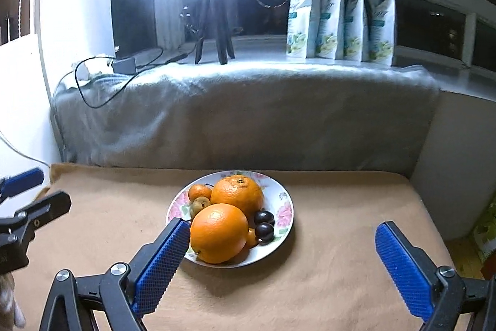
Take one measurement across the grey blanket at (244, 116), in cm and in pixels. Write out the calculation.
Actual size: about 17.7 cm
Endpoints: (243, 168), (247, 61)
Size in the image = sqrt((247 - 243)^2 + (168 - 61)^2) = 107 px
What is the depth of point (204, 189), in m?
0.313
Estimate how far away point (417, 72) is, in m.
0.315
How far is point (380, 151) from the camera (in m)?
0.366
